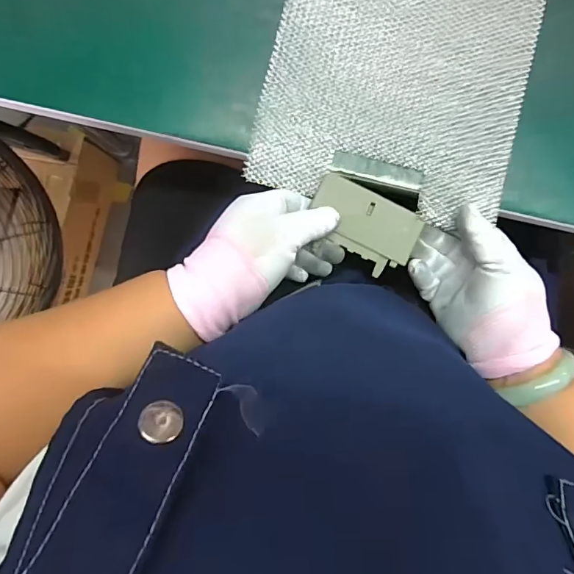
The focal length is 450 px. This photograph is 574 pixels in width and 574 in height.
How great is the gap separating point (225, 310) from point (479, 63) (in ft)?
0.91

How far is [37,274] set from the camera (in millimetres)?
791

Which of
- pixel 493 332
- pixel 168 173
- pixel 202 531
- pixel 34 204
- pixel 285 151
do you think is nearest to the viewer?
pixel 202 531

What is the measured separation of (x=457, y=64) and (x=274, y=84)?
0.15 m

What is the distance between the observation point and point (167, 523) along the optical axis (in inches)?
6.20

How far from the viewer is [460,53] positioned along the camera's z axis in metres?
0.34

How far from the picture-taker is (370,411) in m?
0.21

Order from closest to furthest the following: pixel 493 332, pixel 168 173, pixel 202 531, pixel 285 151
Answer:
1. pixel 202 531
2. pixel 493 332
3. pixel 285 151
4. pixel 168 173

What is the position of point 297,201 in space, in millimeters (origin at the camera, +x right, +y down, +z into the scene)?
(9, -67, 340)

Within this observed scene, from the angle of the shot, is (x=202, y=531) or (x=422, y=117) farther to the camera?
(x=422, y=117)

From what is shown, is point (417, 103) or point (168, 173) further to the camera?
point (168, 173)

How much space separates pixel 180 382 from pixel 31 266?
0.72 meters

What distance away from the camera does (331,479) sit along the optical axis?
17.7 centimetres

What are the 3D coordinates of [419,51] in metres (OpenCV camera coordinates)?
(0.106, -0.189, 0.336)

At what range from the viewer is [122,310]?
11.35 inches

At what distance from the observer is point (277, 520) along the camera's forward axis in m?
0.17

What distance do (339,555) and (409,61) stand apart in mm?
332

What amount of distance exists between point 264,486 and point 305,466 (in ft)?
0.06

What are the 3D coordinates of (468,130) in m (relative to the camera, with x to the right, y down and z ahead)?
(0.146, -0.127, 0.341)

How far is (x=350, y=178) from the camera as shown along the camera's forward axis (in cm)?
34.4

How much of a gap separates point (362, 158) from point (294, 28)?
0.11 m

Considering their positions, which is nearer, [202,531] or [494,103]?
[202,531]

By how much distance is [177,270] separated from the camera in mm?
304
